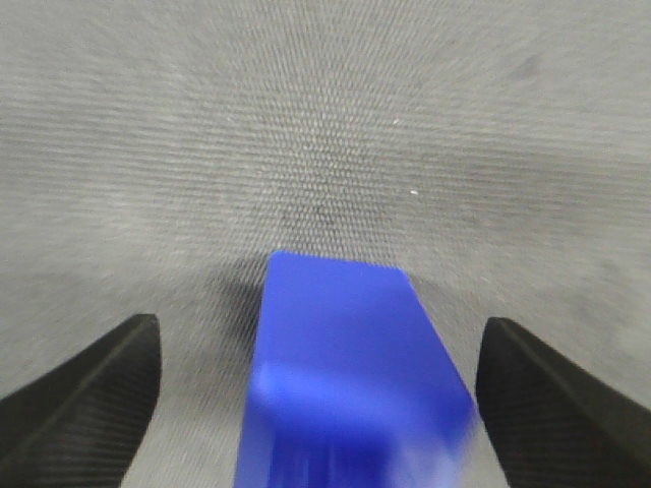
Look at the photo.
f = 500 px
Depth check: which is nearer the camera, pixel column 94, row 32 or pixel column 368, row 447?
The closer one is pixel column 368, row 447.
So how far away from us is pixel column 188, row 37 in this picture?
Its depth is about 15.6 centimetres.
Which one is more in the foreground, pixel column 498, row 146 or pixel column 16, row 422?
Pixel column 16, row 422, it seems.
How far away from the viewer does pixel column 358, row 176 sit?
Roughly 17.0 centimetres.
